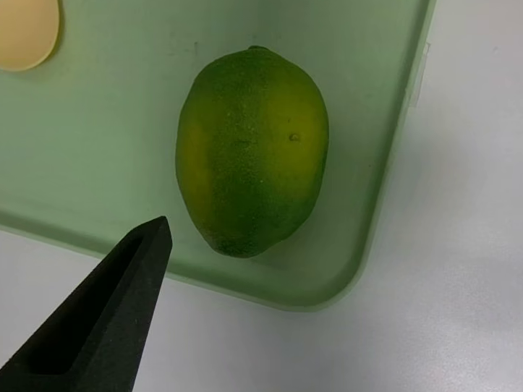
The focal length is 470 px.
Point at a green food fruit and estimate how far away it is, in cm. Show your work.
Pixel: (254, 123)
Endpoints: (234, 256), (266, 49)
Span in pixels = √((266 − 234)² + (256 − 49)²) = 209 px
Physical span ≈ 8.2 cm
Depth = focal length × physical span / span in pixels = 470 × 8.2 / 209 = 18.4 cm
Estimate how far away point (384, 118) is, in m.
0.223
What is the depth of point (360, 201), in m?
0.228
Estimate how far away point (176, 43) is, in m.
0.233
